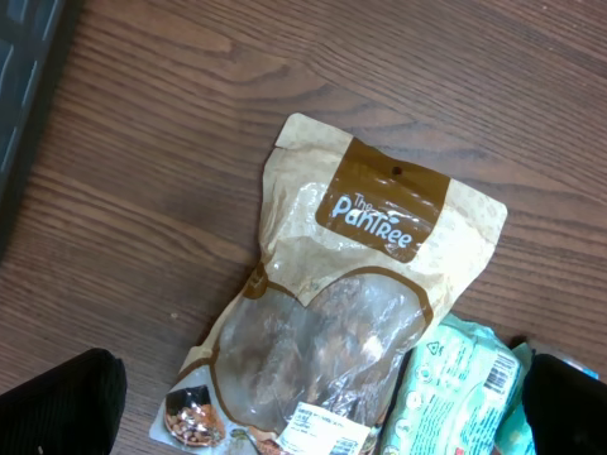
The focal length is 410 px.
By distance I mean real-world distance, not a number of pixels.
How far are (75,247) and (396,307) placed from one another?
0.690 feet

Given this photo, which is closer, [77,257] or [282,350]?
[282,350]

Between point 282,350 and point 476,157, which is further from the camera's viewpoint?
point 476,157

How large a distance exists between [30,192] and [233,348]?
0.540 feet

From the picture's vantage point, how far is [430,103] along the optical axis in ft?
0.908

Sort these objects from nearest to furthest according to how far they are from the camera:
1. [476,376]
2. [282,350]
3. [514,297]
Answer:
[282,350]
[476,376]
[514,297]

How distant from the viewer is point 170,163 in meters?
0.272

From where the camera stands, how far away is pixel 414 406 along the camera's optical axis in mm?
264

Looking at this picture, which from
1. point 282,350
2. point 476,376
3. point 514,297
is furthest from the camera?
point 514,297

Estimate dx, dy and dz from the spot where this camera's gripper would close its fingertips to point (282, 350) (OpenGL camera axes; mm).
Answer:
(-15, -39, -149)

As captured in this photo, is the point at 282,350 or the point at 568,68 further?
the point at 568,68

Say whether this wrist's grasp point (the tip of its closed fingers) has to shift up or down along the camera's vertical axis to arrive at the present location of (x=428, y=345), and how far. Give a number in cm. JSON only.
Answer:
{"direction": "down", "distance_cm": 4.4}

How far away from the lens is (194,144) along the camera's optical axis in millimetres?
271

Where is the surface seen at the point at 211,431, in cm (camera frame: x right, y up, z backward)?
(-5.7, -12.6, -25.5)

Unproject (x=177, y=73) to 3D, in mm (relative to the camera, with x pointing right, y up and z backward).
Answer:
(-81, 100, -269)

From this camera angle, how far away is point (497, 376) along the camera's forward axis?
26.6 cm

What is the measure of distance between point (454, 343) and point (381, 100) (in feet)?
0.555

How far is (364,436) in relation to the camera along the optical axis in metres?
0.249

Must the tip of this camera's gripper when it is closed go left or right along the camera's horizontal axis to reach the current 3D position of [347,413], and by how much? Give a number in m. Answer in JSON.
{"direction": "right", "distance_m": 0.024}

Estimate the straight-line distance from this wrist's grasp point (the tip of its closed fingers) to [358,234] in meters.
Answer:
0.160

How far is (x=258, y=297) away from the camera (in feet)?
0.802

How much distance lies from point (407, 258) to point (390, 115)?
98 mm

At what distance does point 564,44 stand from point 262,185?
233 millimetres

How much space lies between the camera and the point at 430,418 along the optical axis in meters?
0.264

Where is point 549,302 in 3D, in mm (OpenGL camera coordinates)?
(178, -54, -288)

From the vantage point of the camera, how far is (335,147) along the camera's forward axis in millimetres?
262

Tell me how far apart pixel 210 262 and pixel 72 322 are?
0.099 meters
